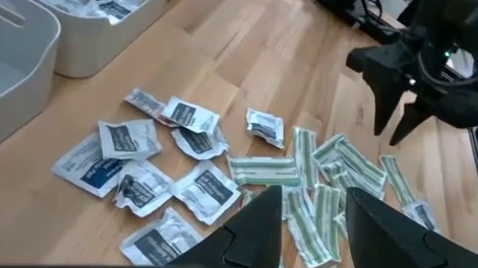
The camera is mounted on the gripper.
the green-white strip sachet @ (327,194) depth estimate (mm) = 390
left/right shift for the green-white strip sachet @ (327,194) (mm; count right as positive) = +36
